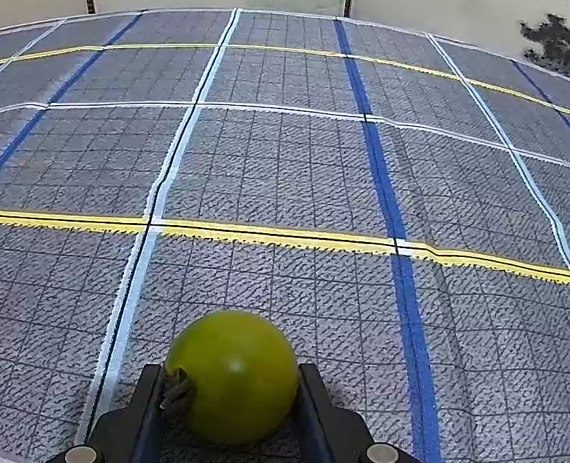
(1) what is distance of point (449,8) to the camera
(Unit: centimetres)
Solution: ~62 centimetres
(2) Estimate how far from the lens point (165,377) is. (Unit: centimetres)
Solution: ~10 centimetres
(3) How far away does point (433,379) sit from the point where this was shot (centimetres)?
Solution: ~13 centimetres
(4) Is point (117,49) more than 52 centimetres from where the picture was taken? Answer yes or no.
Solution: No
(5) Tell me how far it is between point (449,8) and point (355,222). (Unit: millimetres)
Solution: ~649 millimetres
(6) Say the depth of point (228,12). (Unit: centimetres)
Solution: ~40 centimetres
